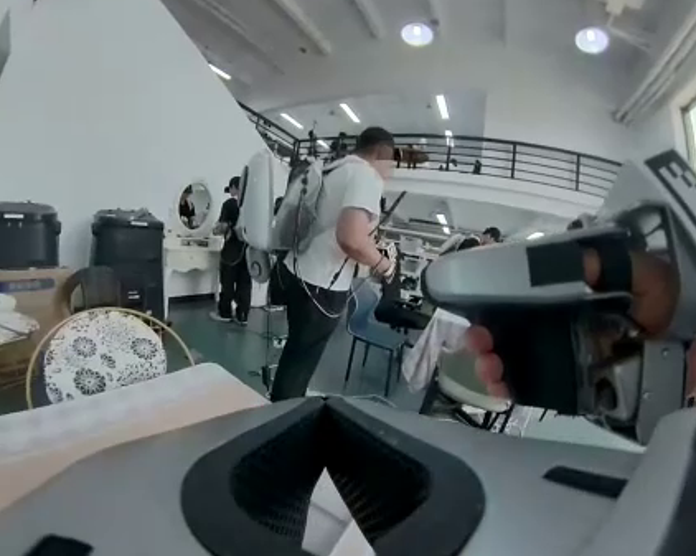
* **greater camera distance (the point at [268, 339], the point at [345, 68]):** The point at [345, 68]
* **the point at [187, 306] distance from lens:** 2.77 m
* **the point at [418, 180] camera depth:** 4.96 m
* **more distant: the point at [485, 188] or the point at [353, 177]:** The point at [485, 188]
